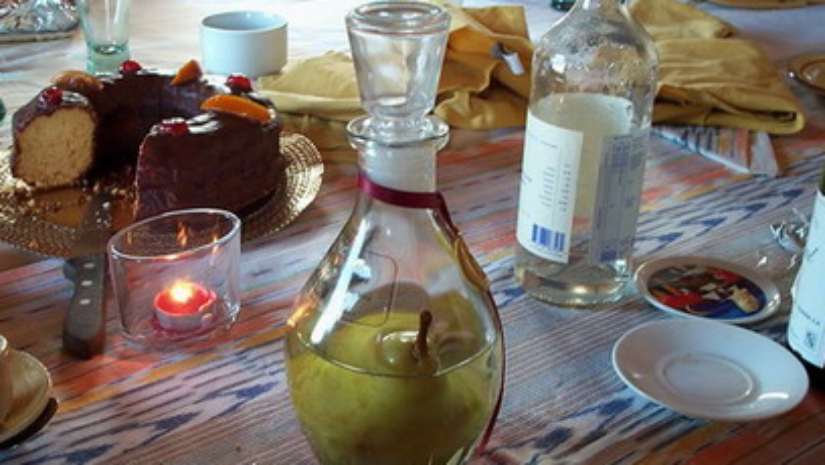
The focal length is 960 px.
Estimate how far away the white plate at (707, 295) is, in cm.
76.4
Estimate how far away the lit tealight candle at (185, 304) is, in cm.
71.5
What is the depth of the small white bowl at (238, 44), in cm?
122.6
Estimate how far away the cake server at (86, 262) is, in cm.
72.9
